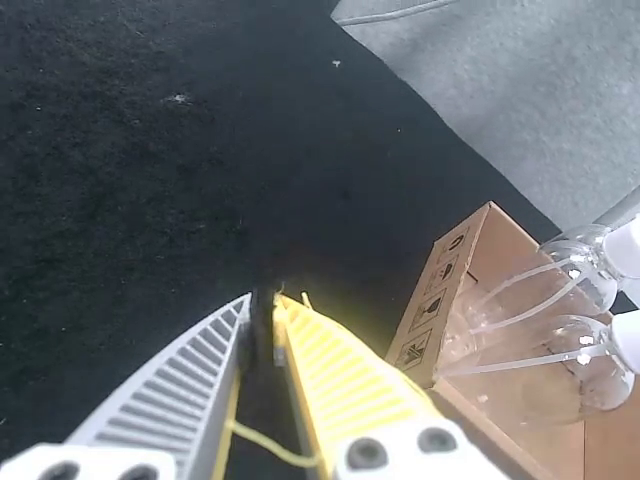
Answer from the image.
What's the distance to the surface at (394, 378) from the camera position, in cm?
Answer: 9.8
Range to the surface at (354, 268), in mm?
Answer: 270
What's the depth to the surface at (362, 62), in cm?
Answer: 41.2
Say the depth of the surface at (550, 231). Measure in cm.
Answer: 43.6
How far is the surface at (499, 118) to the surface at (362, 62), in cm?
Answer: 16.1
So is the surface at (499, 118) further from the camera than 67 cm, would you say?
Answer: no
